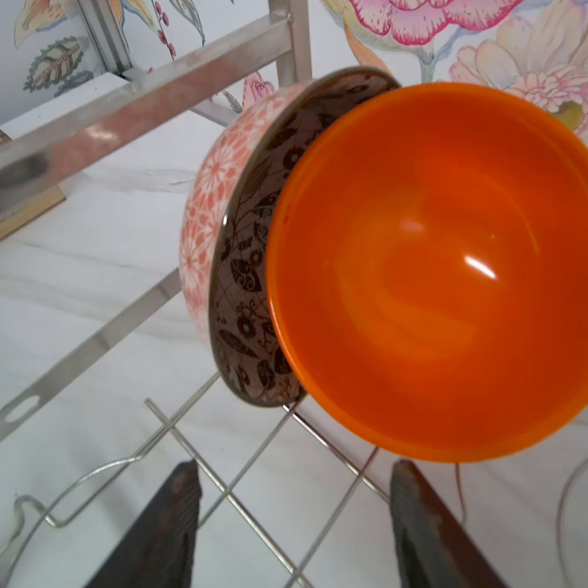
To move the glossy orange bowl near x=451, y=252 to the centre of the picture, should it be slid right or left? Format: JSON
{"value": "left"}
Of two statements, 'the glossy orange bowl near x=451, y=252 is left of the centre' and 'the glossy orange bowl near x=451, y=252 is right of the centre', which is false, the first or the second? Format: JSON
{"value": "the first"}
